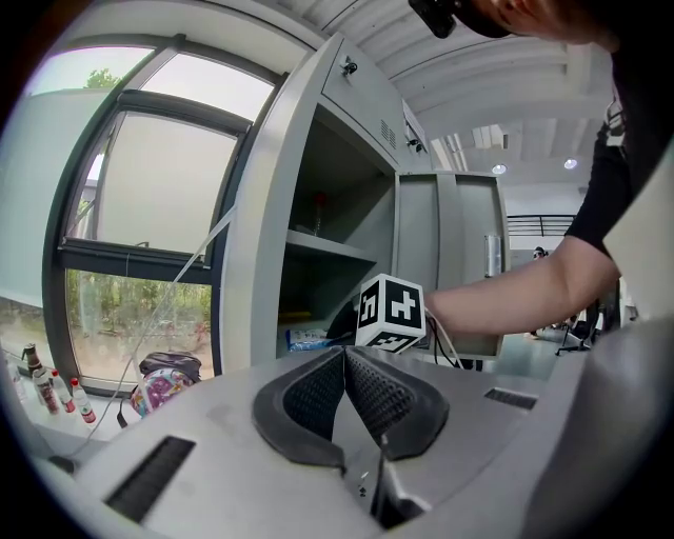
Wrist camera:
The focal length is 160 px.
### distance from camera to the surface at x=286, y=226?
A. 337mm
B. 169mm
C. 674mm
B.

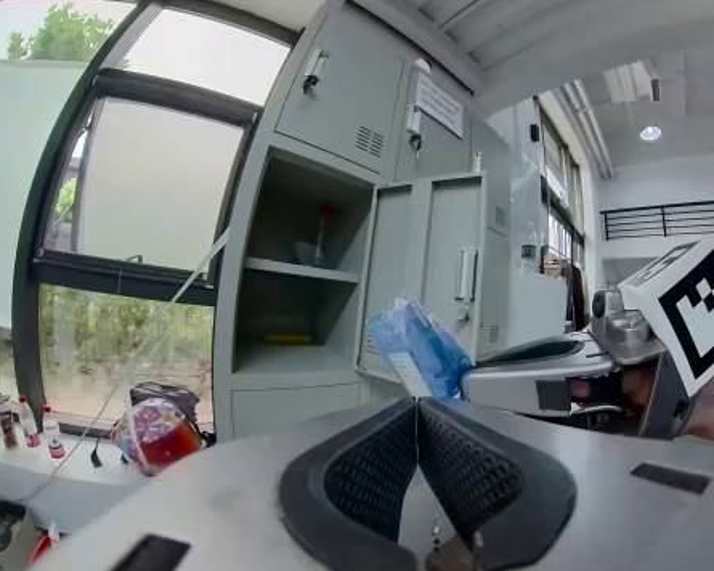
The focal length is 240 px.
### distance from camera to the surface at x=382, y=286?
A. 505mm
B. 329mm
A.

